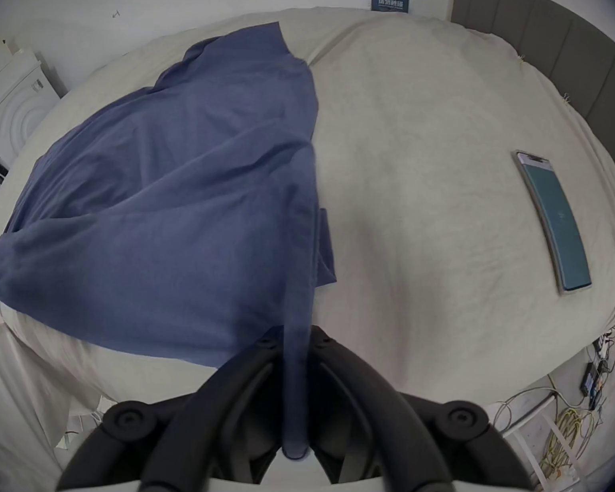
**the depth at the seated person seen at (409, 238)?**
I don't see any seated person in this image.

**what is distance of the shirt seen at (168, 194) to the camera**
About 16.3 cm

